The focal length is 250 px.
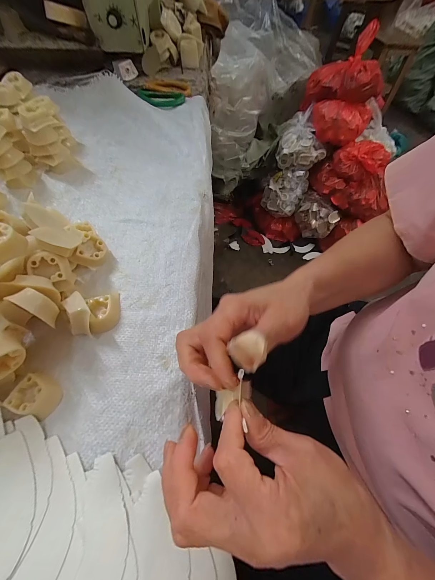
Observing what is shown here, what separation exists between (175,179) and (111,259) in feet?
0.55

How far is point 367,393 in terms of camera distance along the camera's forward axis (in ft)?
0.77

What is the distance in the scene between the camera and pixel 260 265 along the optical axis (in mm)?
1182

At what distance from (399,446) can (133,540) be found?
8.59 inches

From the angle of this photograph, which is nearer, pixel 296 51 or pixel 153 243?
pixel 153 243

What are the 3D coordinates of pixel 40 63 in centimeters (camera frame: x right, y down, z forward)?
(-40.3, -51.7, 56.1)

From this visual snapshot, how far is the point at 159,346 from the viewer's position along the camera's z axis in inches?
10.20

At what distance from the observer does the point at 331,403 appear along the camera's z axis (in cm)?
29.1

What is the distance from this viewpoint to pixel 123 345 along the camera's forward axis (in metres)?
0.26

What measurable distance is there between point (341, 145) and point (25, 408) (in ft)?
4.18

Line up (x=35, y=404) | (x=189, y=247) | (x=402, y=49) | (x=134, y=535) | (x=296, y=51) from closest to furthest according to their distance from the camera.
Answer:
1. (x=134, y=535)
2. (x=35, y=404)
3. (x=189, y=247)
4. (x=296, y=51)
5. (x=402, y=49)

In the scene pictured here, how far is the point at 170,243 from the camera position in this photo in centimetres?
32.6

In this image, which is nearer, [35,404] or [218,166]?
[35,404]

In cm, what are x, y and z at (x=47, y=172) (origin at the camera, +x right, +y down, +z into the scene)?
(-26.8, -18.5, 38.8)

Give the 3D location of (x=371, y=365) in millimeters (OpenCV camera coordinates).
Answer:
(146, 72, 234)

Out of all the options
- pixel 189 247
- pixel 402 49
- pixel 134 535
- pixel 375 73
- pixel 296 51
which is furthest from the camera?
pixel 402 49

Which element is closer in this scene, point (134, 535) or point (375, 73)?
point (134, 535)

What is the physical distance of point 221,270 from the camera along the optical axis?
115.2cm

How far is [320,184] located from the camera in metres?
1.07

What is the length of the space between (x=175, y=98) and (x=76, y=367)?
1.690ft

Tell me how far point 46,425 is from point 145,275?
0.570 ft

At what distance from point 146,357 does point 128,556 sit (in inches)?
5.65

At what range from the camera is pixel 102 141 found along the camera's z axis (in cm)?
42.5
